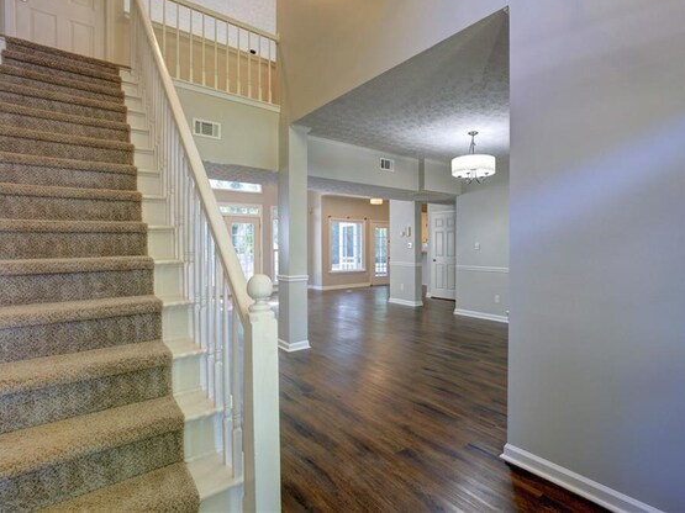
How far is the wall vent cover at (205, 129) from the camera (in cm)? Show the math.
Endpoints: (192, 126), (221, 131)
Real size: about 29.9 cm
Size in the image = sqrt((221 - 192)^2 + (131 - 126)^2) = 29 px
Focal length: about 370 px
Depth = focal length * real size / size in the image = 370 * 29.9 / 29 = 381.5 cm
